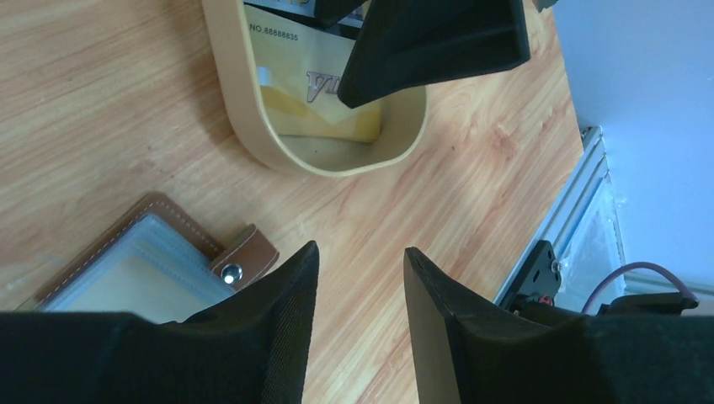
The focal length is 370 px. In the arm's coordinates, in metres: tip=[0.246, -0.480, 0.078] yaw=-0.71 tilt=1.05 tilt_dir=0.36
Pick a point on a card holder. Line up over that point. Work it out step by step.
Card holder: pixel (157, 271)
Where the gripper would land: (286, 237)
Gap right in the picture ≈ -0.068 m
Gap up in the picture ≈ -0.008 m
Picture right, in the arm's axes = (cos(yaw), sin(yaw)) = (cos(-0.71), sin(-0.71)) = (0.758, -0.652)
Picture up, in the arm's axes = (-sin(yaw), cos(yaw)) = (0.652, 0.758)
Move = gap right * picture right + gap up * picture up = -0.068 * (0.758, -0.652) + (-0.008) * (0.652, 0.758) = (-0.057, 0.038) m
Goal = tip + move = (0.246, -0.480) + (-0.057, 0.038) = (0.189, -0.442) m
Length of the move = sqrt((-0.057)^2 + 0.038^2) = 0.069 m
Already lined up (within 0.02 m)? 0.069 >= 0.02, so no
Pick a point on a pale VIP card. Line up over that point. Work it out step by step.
Pale VIP card: pixel (301, 54)
Where the gripper would land: (286, 237)
Gap right in the picture ≈ -0.004 m
Gap up in the picture ≈ 0.094 m
Picture right, in the arm's axes = (cos(yaw), sin(yaw)) = (cos(-0.71), sin(-0.71)) = (0.758, -0.652)
Picture up, in the arm's axes = (-sin(yaw), cos(yaw)) = (0.652, 0.758)
Move = gap right * picture right + gap up * picture up = -0.004 * (0.758, -0.652) + 0.094 * (0.652, 0.758) = (0.058, 0.074) m
Goal = tip + move = (0.246, -0.480) + (0.058, 0.074) = (0.304, -0.406) m
Length of the move = sqrt(0.058^2 + 0.074^2) = 0.094 m
Already lined up (within 0.02 m)? 0.094 >= 0.02, so no
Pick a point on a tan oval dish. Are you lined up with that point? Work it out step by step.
Tan oval dish: pixel (321, 156)
Where the gripper would land: (286, 237)
Gap right in the picture ≈ 0.012 m
Gap up in the picture ≈ 0.044 m
Picture right, in the arm's axes = (cos(yaw), sin(yaw)) = (cos(-0.71), sin(-0.71)) = (0.758, -0.652)
Picture up, in the arm's axes = (-sin(yaw), cos(yaw)) = (0.652, 0.758)
Move = gap right * picture right + gap up * picture up = 0.012 * (0.758, -0.652) + 0.044 * (0.652, 0.758) = (0.038, 0.026) m
Goal = tip + move = (0.246, -0.480) + (0.038, 0.026) = (0.284, -0.454) m
Length of the move = sqrt(0.038^2 + 0.026^2) = 0.046 m
Lined up (within 0.02 m)? 0.046 >= 0.02, so no
